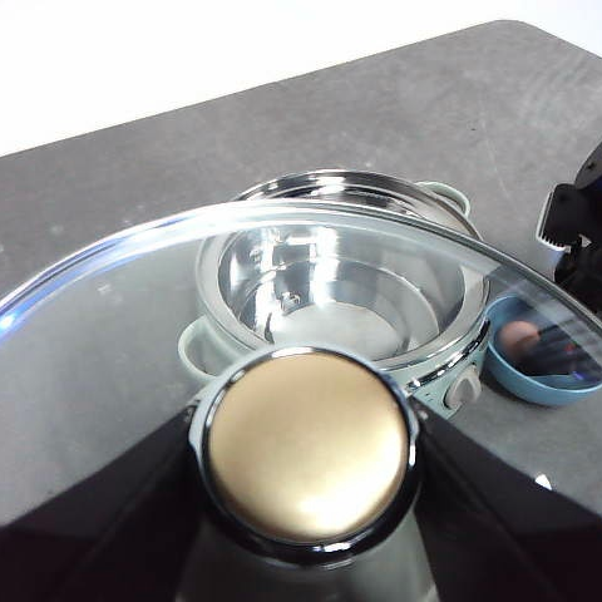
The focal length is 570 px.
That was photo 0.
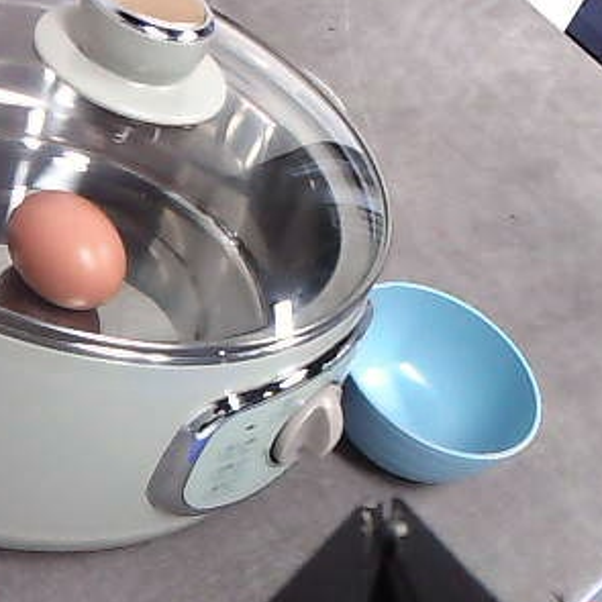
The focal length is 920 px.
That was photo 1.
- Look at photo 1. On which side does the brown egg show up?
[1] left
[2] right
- 1
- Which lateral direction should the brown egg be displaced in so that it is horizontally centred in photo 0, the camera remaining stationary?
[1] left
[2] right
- 1
